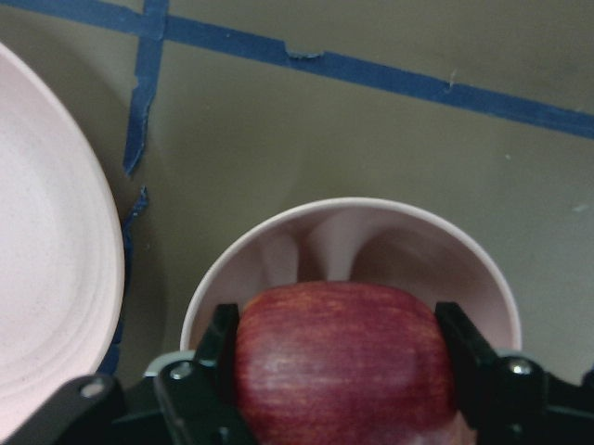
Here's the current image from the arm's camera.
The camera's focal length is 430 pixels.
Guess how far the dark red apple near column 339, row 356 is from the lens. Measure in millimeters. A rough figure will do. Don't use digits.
one hundred eighteen millimetres
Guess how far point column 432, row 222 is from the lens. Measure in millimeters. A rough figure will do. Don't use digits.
one hundred eighty-four millimetres
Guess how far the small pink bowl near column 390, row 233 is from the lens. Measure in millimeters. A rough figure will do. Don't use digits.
one hundred eighty-six millimetres
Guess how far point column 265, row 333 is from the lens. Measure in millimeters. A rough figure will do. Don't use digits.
one hundred twenty-seven millimetres
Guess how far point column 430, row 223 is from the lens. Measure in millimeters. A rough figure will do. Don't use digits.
one hundred eighty-four millimetres
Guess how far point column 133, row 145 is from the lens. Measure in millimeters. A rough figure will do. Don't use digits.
one hundred eighty-five millimetres
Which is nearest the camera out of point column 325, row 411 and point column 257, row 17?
point column 325, row 411
